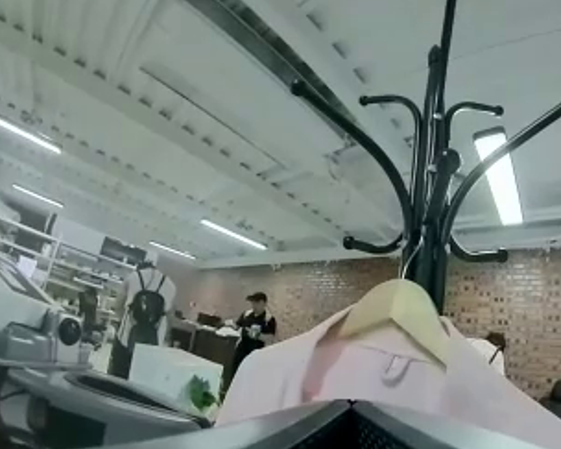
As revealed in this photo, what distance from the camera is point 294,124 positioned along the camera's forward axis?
196.5 centimetres

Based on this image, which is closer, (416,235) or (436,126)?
(416,235)

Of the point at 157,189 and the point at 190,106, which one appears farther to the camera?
the point at 157,189

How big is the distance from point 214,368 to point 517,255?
2.959 metres

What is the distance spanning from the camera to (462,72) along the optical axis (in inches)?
56.40

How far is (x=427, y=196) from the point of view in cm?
29.6

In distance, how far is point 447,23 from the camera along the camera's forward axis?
30.9 centimetres

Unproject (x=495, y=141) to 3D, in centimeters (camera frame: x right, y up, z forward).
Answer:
(119.4, 53.4, 128.4)

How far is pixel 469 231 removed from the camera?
104.88 inches

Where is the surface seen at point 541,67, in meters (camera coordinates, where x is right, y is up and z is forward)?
(1.459, 1.040, 1.114)

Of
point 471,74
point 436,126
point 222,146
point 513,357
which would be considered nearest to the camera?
point 436,126

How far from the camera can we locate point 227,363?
2.588 meters

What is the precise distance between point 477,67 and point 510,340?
7.948 feet

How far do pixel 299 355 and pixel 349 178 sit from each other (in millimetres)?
2398

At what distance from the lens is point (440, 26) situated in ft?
4.134

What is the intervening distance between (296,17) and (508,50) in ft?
4.072

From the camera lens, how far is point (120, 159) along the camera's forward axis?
3985mm

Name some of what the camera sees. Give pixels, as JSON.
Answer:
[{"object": "hanger", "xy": [393, 309]}]
